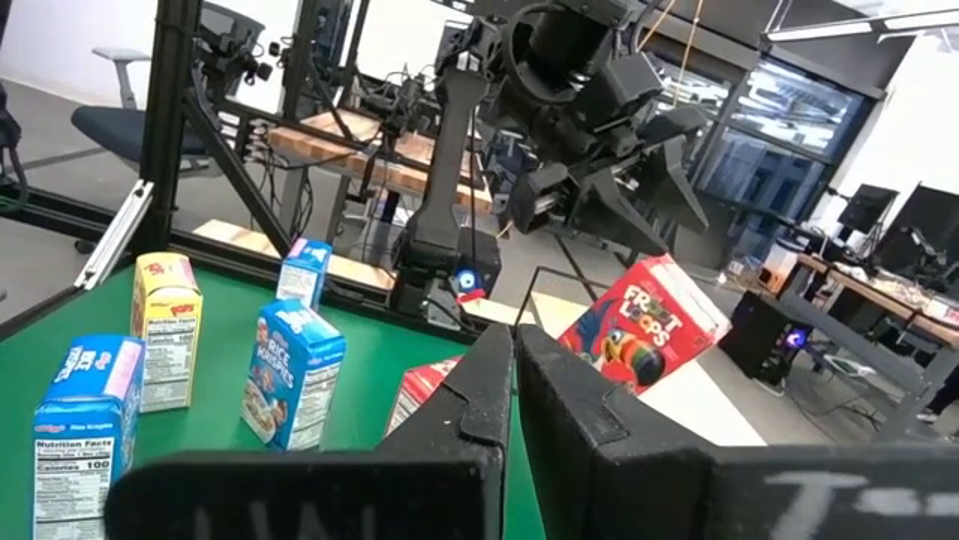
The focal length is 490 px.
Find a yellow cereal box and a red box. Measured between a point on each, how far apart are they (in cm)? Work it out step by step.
Yellow cereal box: pixel (168, 299), depth ≈ 39.3 cm
Red box: pixel (421, 381), depth ≈ 40.2 cm
Gap in the image plane ≈ 21.6 cm
Depth gap = 40.2 - 39.3 = 0.9 cm
Straight-line distance = sqrt(gap in the image plane^2 + depth gap^2) = sqrt(21.6^2 + 0.9^2) = 21.6 cm
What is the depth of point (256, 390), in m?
0.440
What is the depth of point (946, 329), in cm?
243.1
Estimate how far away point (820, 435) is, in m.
2.750
